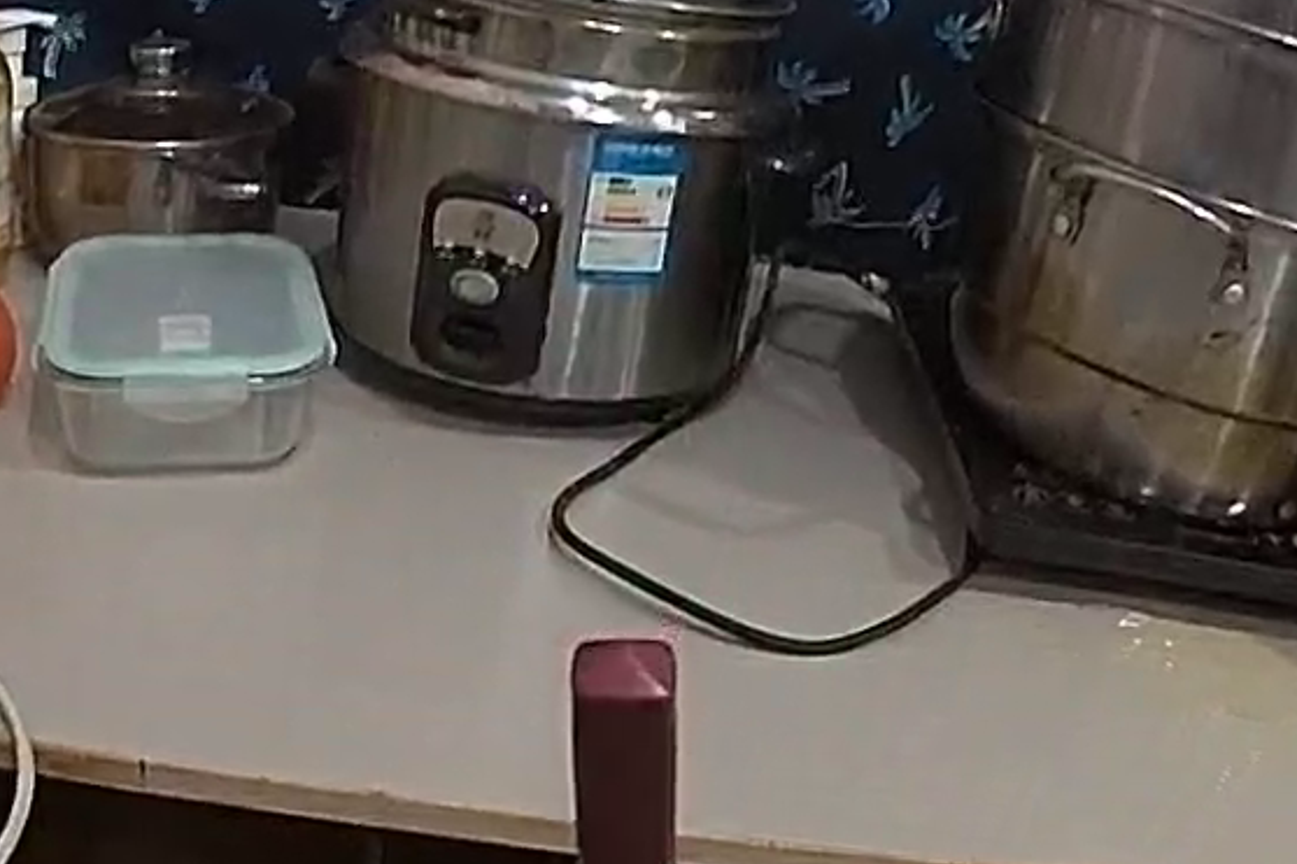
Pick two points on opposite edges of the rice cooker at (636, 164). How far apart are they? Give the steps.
Real size ~ 24.7 cm
Edges: (348, 142), (796, 177)
Size in the image = sqrt((796 - 348)**2 + (177 - 142)**2) = 449 px
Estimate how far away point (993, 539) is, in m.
0.707
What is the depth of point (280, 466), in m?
0.717
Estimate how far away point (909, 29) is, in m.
0.947
